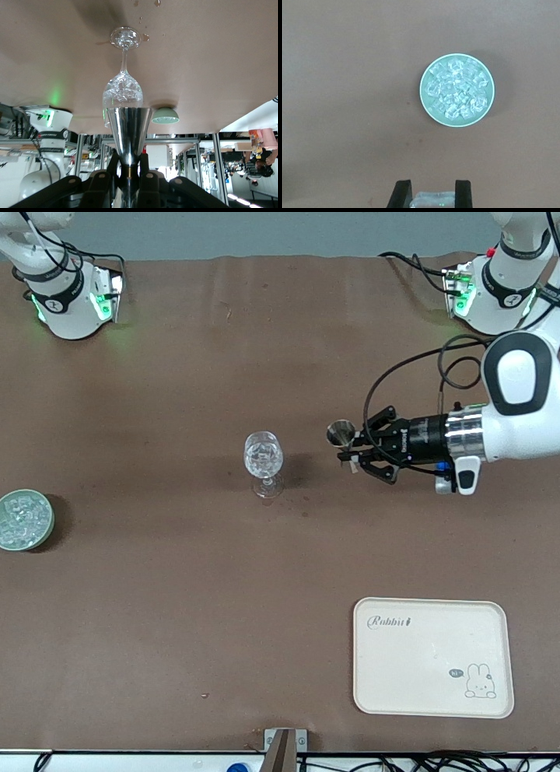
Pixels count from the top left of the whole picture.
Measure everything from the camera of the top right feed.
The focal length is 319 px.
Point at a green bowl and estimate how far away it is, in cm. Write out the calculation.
Pixel: (426, 89)
Opposite edges: (430, 116), (483, 64)
Size in pixels = √((483 - 430)² + (116 - 64)²) = 74 px
Real size ≈ 13.8 cm
Depth = focal length × real size / size in pixels = 319 × 13.8 / 74 = 59.5 cm
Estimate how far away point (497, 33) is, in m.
0.605
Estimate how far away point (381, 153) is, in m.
0.649
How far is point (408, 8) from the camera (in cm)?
60.5
